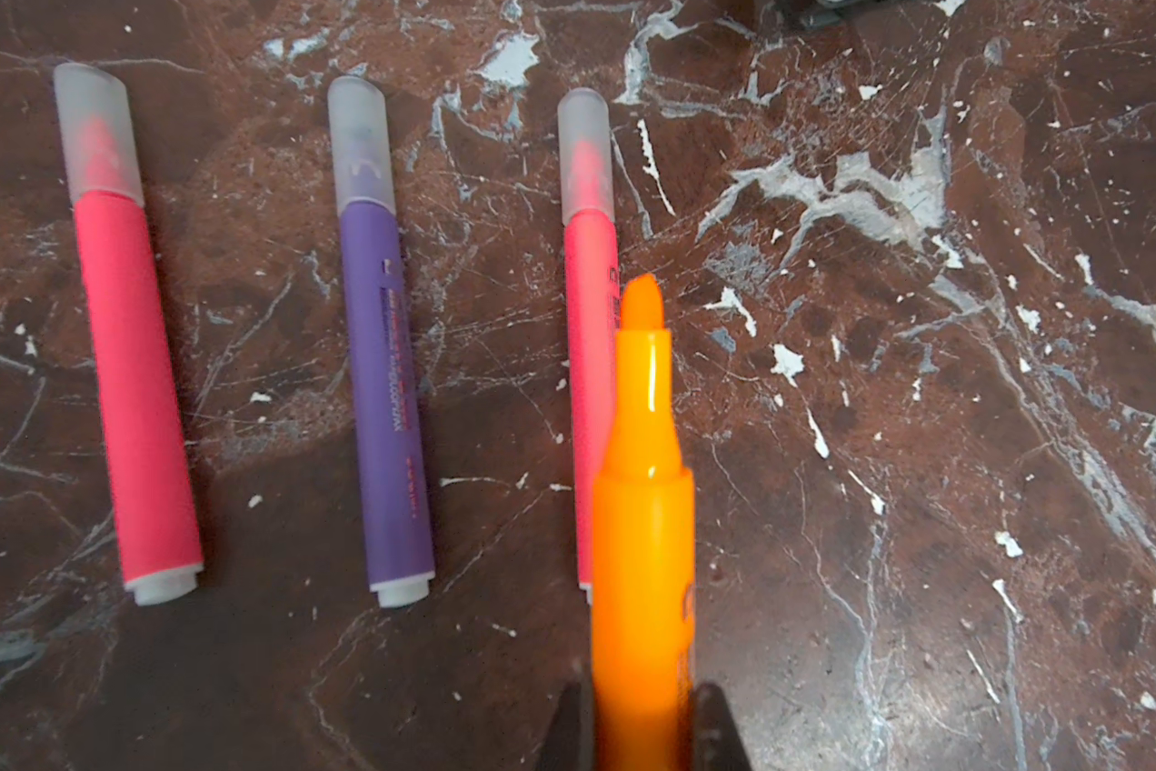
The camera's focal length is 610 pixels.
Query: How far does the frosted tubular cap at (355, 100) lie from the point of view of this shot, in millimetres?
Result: The frosted tubular cap at (355, 100) sits about 173 mm away.
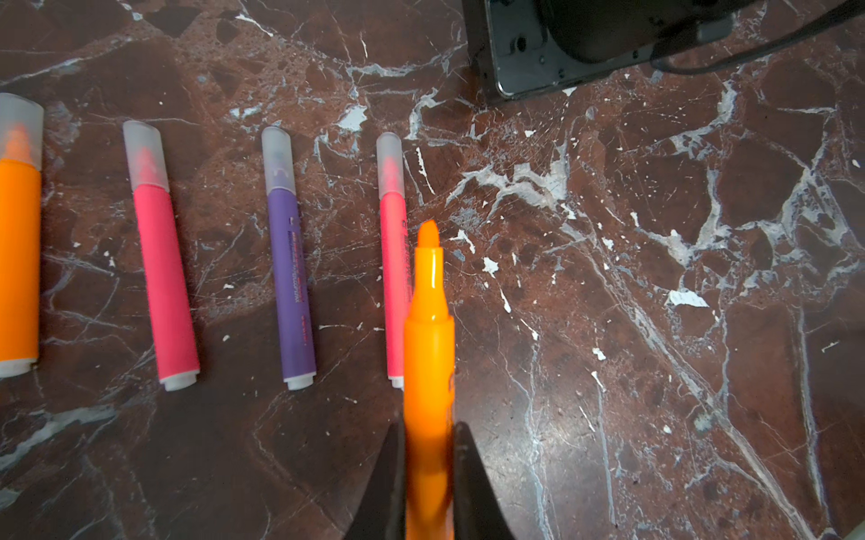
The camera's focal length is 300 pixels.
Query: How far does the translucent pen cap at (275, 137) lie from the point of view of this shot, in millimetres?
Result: The translucent pen cap at (275, 137) sits about 173 mm away.
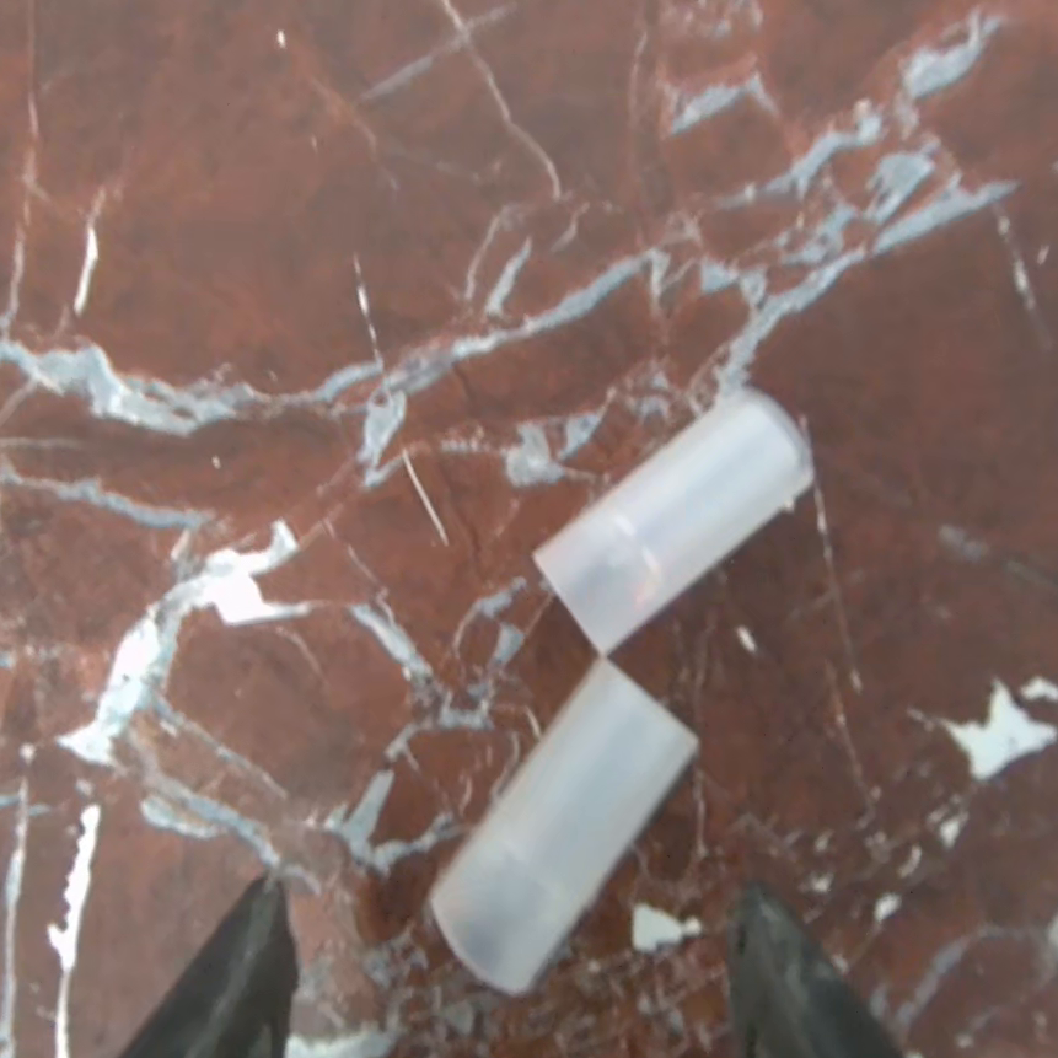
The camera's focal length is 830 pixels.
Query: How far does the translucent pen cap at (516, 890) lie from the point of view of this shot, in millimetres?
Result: The translucent pen cap at (516, 890) sits about 107 mm away.
